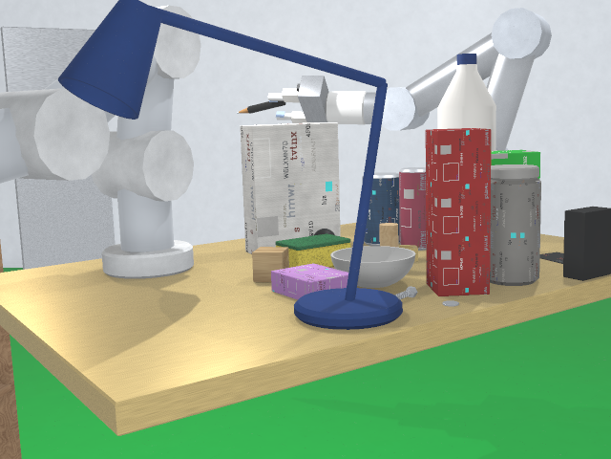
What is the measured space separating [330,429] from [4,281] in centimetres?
128.6

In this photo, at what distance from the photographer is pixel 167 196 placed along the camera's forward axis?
109.0 centimetres

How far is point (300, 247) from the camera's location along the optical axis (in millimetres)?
1081

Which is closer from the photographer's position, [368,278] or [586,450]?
[368,278]

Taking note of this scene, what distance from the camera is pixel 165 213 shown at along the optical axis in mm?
1113

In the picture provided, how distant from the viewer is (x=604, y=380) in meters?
2.47

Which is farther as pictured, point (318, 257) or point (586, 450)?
point (586, 450)

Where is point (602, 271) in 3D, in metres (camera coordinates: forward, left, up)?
(1.006, -0.403, -0.056)

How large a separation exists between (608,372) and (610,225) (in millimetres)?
1730

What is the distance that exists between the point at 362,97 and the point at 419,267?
43.2 cm

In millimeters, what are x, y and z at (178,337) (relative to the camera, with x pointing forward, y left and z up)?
(795, 137, -115)

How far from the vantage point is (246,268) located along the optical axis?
44.55 inches

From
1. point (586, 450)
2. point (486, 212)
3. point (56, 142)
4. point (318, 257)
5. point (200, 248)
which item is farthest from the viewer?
point (586, 450)

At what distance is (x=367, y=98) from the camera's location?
4.587 feet

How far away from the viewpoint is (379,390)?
2.44 m

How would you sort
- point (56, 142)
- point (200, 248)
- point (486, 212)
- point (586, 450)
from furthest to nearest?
1. point (586, 450)
2. point (200, 248)
3. point (486, 212)
4. point (56, 142)

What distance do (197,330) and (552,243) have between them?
69.7 centimetres

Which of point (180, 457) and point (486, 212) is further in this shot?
point (180, 457)

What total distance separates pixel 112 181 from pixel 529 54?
0.69m

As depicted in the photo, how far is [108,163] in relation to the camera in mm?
1087

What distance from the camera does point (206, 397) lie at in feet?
2.19

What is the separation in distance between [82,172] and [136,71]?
255 millimetres

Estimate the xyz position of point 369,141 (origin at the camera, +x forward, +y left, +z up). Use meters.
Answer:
(0.851, -0.074, 0.101)
